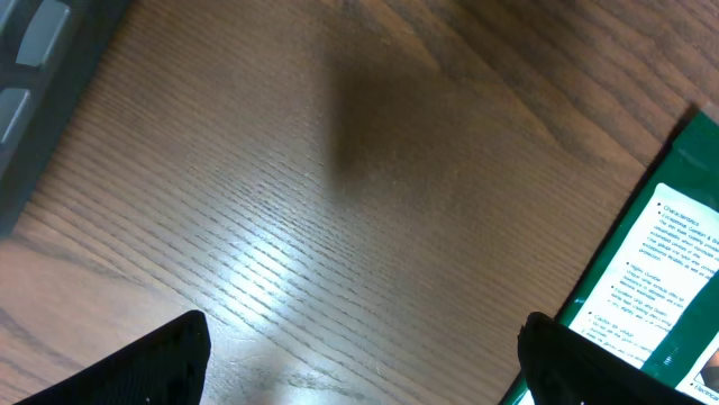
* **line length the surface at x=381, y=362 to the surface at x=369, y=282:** 2.0 in.
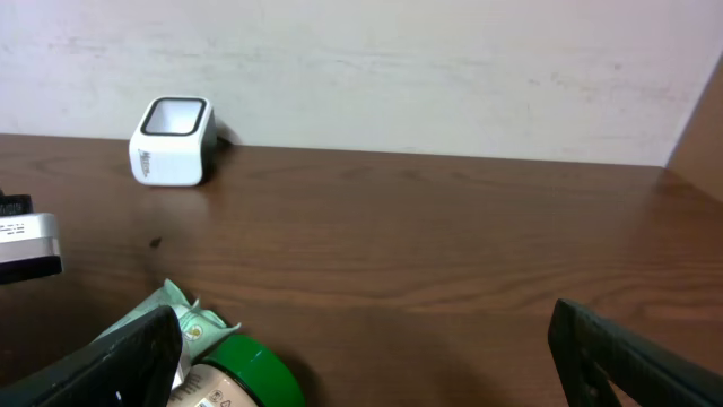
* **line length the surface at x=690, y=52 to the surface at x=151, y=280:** 29.9 in.
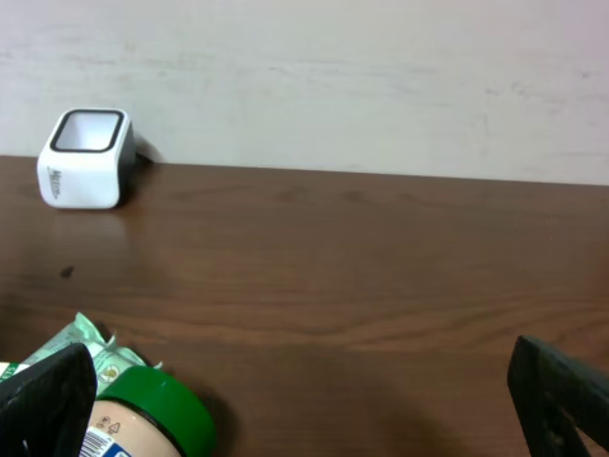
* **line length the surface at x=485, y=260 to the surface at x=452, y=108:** 9.7 in.
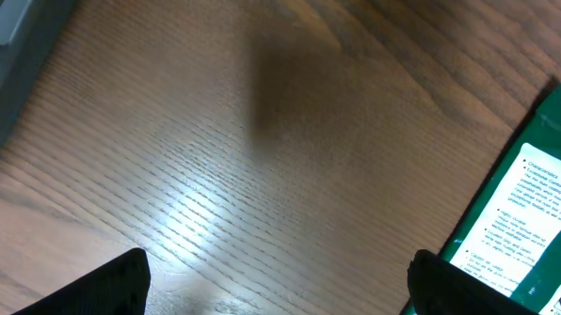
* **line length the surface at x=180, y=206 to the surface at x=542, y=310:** 10.2 in.
